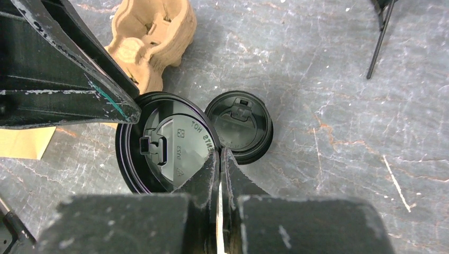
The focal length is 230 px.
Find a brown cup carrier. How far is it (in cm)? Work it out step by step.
Position in the image: (154, 23)
Edges: (112, 19), (181, 56)
Span in pixels = sqrt((181 - 112)**2 + (56 - 19)**2) = 78 px
True span ~ 11.1 cm
Distance = focal length * true span / span in pixels = 230 * 11.1 / 78 = 32.7 cm
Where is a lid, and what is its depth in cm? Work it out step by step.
Position in the image: (238, 114)
Edges: (226, 92), (259, 158)
Span in pixels = sqrt((259 - 226)**2 + (158 - 92)**2) = 74 px
True span ~ 9.8 cm
Distance = focal length * true span / span in pixels = 230 * 9.8 / 74 = 30.5 cm
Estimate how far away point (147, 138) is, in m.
0.178
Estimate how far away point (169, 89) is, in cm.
37.8
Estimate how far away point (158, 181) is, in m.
0.182
